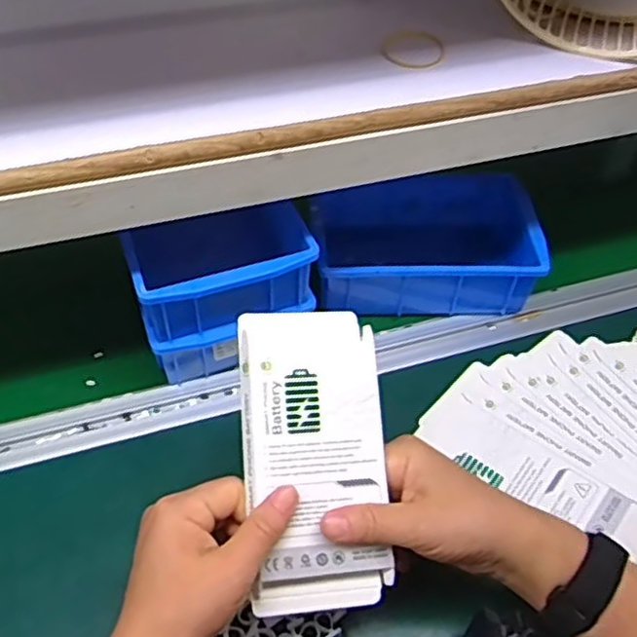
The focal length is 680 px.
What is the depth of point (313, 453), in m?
0.393
